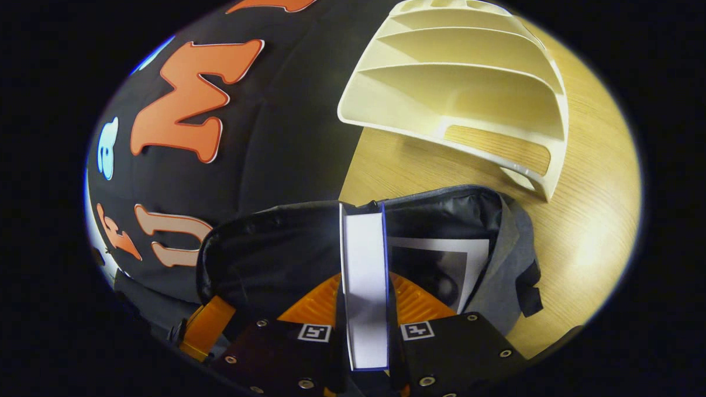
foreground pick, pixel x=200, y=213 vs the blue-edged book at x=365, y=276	the blue-edged book at x=365, y=276
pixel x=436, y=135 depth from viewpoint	27 cm
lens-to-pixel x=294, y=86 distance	39 cm
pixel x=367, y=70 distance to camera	19 cm
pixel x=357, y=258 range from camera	12 cm
